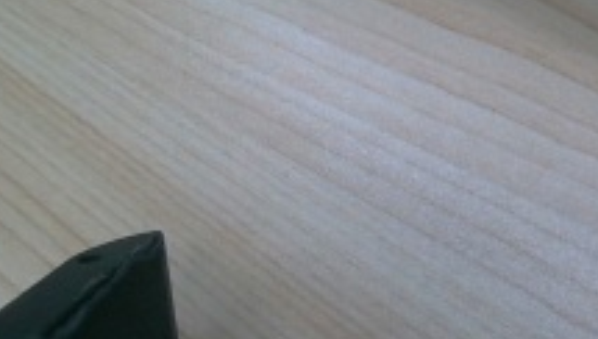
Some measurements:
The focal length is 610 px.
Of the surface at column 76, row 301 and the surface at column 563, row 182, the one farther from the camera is the surface at column 563, row 182.
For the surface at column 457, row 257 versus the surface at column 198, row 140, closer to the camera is the surface at column 457, row 257.
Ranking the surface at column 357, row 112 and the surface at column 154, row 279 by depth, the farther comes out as the surface at column 357, row 112.
